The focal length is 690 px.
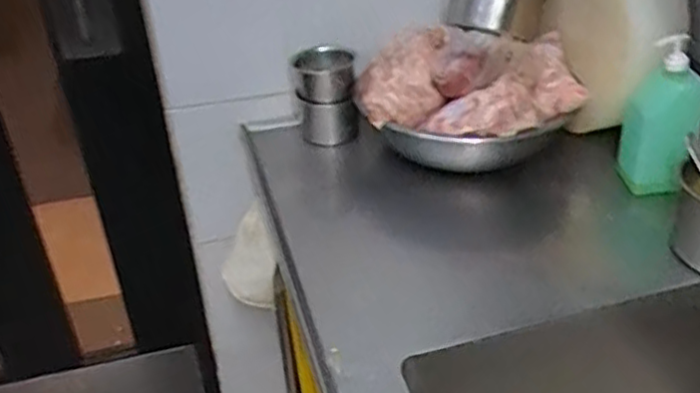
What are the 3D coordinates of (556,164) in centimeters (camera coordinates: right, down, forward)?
(34.1, -5.3, 113.3)

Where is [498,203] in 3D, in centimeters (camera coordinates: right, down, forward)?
(24.2, 1.2, 112.5)

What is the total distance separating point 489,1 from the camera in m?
1.17

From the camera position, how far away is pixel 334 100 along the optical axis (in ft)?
3.95

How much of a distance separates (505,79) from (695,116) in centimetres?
27.5

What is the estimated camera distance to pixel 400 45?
3.602 ft

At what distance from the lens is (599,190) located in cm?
108.2

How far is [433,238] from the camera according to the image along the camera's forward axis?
1.09 meters

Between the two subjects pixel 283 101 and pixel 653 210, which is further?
pixel 283 101

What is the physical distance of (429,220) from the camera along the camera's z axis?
1117mm

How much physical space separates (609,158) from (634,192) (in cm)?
8.4

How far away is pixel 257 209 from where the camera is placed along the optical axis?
122.9cm

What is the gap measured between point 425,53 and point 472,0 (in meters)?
0.18

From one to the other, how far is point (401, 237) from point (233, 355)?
73.2 centimetres

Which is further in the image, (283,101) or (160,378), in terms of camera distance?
(160,378)

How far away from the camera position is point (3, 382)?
1529mm

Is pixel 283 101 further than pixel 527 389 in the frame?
Yes

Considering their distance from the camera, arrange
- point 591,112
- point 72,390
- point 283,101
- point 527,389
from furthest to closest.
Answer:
point 72,390
point 283,101
point 591,112
point 527,389

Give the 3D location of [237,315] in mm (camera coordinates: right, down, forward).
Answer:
(-256, 272, 1570)

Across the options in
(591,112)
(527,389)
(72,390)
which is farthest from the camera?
(72,390)

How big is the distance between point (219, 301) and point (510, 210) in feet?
2.36

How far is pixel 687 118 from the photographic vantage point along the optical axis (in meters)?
0.99

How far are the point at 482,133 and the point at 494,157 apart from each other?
0.390ft
